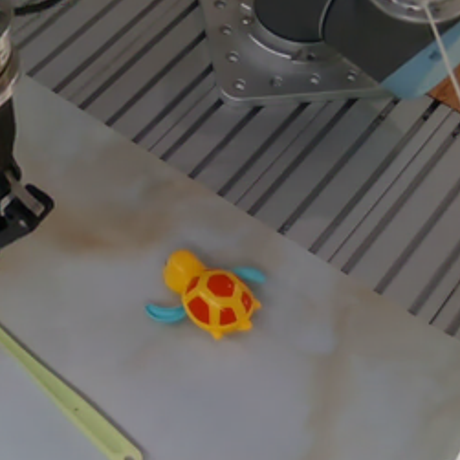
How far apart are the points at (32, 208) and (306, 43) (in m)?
0.574
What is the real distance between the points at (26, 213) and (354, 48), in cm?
52.2
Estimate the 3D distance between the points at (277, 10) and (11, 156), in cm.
55.3
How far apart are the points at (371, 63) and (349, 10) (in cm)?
6.0
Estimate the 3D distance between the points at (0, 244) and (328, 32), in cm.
52.3
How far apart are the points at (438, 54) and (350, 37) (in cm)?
9.8
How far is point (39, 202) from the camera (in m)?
0.546
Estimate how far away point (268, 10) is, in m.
0.979
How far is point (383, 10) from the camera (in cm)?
83.8
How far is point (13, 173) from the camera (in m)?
0.540
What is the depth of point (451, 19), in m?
0.829
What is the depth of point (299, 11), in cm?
94.2
